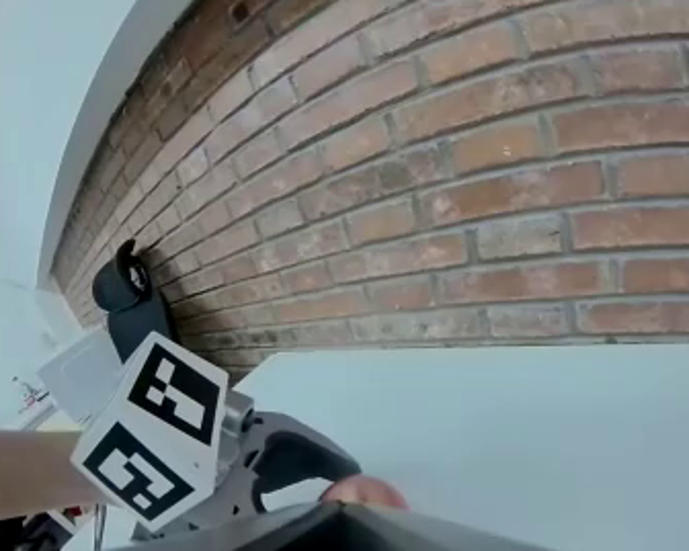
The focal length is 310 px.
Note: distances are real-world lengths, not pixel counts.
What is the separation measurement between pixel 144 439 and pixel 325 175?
43.3 centimetres

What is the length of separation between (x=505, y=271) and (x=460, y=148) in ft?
0.547

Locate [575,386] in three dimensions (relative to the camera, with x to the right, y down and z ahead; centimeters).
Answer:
(27.0, 11.5, 29.1)

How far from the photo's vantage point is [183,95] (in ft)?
1.831

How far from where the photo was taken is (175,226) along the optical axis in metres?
0.725

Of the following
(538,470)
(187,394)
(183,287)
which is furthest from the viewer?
(183,287)

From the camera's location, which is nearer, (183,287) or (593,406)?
(593,406)

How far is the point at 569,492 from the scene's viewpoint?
17.9 cm

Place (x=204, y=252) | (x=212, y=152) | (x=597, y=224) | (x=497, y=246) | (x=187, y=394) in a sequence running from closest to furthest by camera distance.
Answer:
(x=187, y=394) < (x=597, y=224) < (x=497, y=246) < (x=212, y=152) < (x=204, y=252)

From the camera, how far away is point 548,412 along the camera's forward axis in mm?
272

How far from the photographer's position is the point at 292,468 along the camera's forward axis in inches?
8.70

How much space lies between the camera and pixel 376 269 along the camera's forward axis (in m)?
0.493

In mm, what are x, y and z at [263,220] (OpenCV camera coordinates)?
(-147, -104, 576)

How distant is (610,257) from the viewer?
12.25 inches

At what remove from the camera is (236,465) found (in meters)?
0.170

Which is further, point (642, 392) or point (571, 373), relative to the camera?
point (571, 373)

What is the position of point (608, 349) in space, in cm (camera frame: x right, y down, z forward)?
(34.6, 7.8, 32.3)

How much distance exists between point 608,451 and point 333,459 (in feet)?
0.840

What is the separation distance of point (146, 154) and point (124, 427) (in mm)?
764

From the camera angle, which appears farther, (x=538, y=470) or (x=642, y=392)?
(x=642, y=392)

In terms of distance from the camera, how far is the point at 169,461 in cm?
11.6

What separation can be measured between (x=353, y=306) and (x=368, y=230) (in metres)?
0.139
